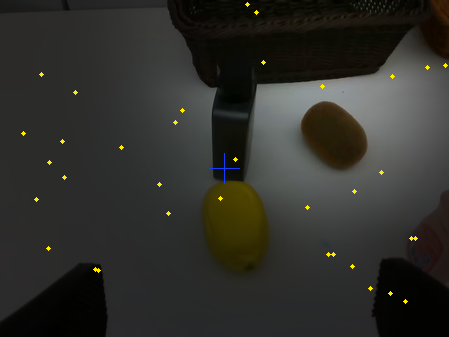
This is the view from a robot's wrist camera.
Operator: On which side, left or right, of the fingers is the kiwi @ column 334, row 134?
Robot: I'm going with right.
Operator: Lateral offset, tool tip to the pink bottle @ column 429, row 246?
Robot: My estimate is 17 centimeters to the right.
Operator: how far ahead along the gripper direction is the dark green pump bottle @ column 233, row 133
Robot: Approximately 25 centimeters.
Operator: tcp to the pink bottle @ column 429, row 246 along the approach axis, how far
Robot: Approx. 20 centimeters.
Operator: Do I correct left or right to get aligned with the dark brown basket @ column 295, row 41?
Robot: The answer is right.
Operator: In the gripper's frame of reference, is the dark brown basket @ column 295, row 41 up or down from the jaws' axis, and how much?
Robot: That's 2 centimeters up, gripper frame.
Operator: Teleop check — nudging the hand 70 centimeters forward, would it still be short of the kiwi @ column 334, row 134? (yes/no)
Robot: No.
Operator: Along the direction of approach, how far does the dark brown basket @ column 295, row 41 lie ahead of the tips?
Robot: Roughly 39 centimeters.
